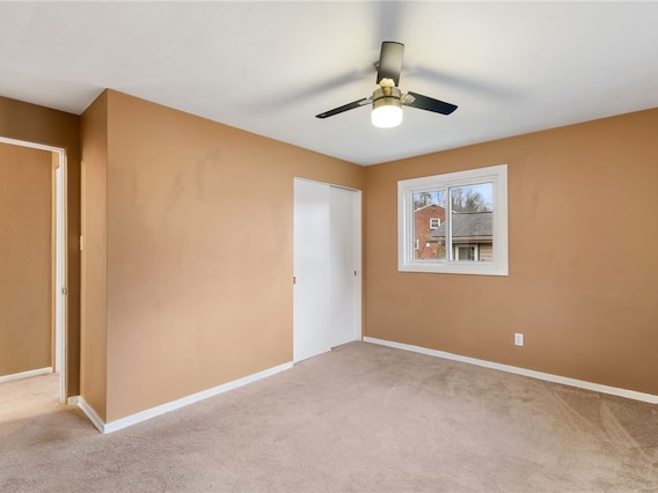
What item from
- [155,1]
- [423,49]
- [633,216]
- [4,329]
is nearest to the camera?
[155,1]

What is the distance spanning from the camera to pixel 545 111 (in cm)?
282

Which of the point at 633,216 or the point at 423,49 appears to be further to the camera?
the point at 633,216

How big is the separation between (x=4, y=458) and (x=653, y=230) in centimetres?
487

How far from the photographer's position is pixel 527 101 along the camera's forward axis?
8.64 feet

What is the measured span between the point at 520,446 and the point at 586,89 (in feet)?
8.19

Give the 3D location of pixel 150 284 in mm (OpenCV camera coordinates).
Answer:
(-1361, 287, 2702)

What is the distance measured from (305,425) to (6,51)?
2.96 m

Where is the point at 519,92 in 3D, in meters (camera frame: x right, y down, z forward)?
(1.39, -1.13, 2.48)

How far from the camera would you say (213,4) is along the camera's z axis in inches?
64.4

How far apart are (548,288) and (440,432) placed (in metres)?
1.82

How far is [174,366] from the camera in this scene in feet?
9.28

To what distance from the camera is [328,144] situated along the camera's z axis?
3792 millimetres

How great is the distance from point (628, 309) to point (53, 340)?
5.48 m

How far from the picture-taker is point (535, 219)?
335 cm

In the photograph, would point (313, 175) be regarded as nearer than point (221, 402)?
No

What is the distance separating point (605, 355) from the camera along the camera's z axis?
295 cm

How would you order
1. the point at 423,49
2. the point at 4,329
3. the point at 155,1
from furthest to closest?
1. the point at 4,329
2. the point at 423,49
3. the point at 155,1

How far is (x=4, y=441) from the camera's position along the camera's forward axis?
239cm

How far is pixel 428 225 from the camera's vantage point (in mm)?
4296

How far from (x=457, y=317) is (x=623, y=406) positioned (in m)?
1.58

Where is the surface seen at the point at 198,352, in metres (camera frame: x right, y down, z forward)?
(-1.10, 0.90, 2.98)
